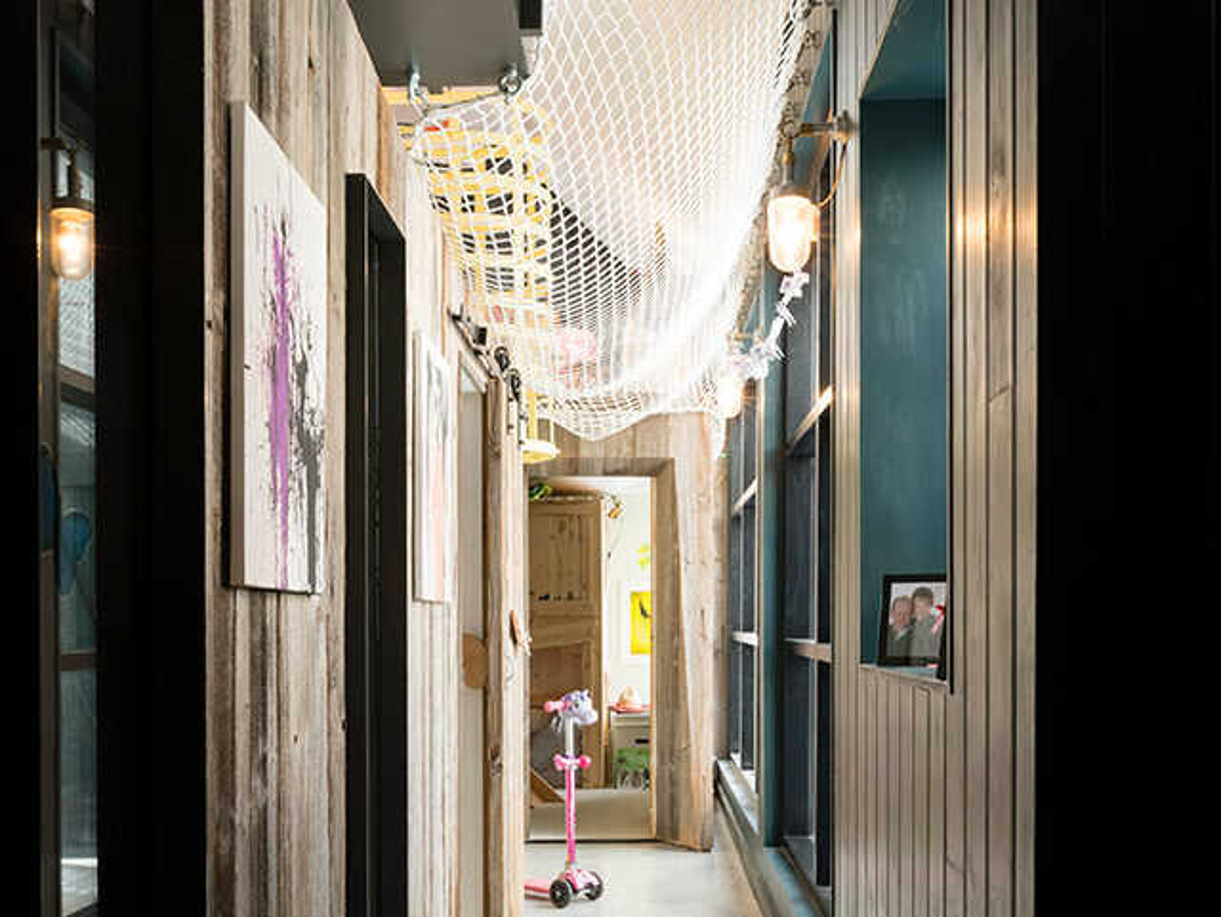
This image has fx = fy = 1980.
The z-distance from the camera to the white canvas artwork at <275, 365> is three hundred sixty-three centimetres.
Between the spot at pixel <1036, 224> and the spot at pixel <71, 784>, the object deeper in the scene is the spot at pixel <1036, 224>.
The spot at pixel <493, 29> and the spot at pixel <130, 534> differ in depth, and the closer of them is the spot at pixel <130, 534>.
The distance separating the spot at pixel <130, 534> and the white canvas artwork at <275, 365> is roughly fifty-one centimetres.
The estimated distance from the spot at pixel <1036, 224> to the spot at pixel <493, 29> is one hundred sixty centimetres.
